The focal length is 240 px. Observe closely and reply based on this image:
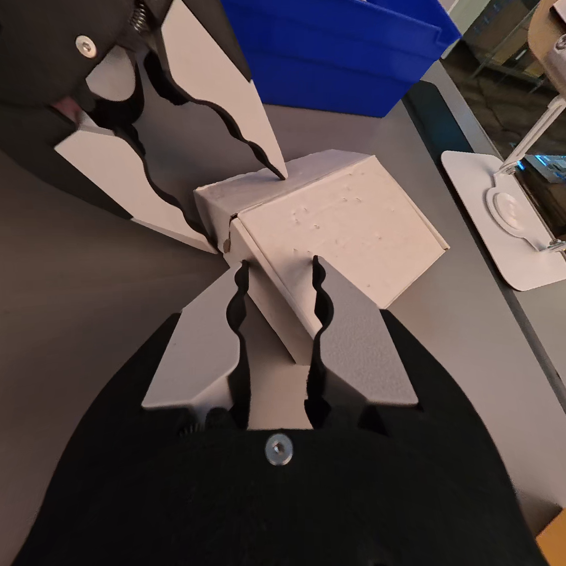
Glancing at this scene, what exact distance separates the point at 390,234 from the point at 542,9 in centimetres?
30.9

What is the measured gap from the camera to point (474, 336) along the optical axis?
0.255 metres

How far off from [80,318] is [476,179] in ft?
1.656

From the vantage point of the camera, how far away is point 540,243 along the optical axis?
35.2cm

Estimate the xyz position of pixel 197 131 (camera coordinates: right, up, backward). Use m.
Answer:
(-0.082, 0.147, -0.229)

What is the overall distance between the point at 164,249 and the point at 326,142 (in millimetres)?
228

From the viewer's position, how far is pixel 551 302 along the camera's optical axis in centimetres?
32.2

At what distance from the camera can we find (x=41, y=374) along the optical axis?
135mm

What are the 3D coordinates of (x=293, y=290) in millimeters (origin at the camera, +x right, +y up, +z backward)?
(6, -4, -144)

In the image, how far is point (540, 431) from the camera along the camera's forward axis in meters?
0.238

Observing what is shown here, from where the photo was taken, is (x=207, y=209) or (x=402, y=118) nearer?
(x=207, y=209)

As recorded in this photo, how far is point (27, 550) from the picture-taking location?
0.135 ft

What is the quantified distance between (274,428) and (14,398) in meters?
0.149

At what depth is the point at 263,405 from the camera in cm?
16.7

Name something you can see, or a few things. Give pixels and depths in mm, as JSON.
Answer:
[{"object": "grey table", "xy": [75, 290], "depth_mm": 154}]

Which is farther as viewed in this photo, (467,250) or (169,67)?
(467,250)

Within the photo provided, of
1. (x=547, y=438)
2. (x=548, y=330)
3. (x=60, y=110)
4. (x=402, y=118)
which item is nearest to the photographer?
(x=60, y=110)

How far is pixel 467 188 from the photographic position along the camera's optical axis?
34.4cm
